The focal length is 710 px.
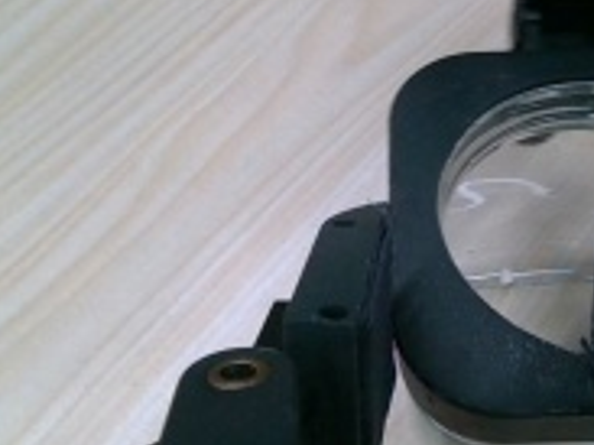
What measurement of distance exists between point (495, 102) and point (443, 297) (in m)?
0.043

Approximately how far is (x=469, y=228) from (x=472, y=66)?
84mm

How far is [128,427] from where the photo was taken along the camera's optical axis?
194 millimetres

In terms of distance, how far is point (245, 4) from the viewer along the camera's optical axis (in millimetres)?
285

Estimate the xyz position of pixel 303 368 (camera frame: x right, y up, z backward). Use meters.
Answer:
(0.001, -0.016, -0.077)

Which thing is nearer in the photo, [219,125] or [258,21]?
[219,125]

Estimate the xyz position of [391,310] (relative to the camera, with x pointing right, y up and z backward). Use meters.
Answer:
(0.014, -0.012, -0.100)

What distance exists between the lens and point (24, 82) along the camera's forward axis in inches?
10.96

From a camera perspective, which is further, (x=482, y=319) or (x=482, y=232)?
(x=482, y=232)

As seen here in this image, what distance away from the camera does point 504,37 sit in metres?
0.253

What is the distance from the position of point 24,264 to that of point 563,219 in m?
0.162

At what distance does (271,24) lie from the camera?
276mm

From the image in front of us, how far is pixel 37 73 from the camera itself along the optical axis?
11.04 inches

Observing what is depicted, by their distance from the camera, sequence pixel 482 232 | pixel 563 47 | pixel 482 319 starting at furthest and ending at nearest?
pixel 482 232
pixel 563 47
pixel 482 319

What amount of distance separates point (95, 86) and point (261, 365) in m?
0.216

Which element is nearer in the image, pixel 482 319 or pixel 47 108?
pixel 482 319

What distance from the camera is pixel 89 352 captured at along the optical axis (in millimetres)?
209

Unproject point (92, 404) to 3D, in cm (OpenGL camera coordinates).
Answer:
(-5.3, -4.9, -20.0)

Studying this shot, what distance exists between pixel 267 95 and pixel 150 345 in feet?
0.317

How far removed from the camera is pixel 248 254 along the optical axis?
0.714 ft

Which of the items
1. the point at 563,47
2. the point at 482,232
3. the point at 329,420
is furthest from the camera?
the point at 482,232

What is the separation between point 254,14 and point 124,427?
0.160m

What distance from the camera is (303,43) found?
267 millimetres
